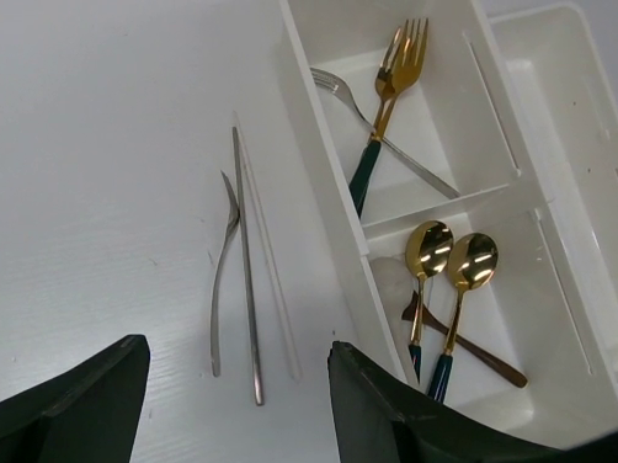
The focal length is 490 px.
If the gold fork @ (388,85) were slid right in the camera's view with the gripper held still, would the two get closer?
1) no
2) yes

1

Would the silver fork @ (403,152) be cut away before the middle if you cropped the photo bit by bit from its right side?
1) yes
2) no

1

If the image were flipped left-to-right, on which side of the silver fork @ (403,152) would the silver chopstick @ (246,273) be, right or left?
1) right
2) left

1

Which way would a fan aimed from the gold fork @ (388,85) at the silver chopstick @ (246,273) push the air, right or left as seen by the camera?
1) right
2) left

2

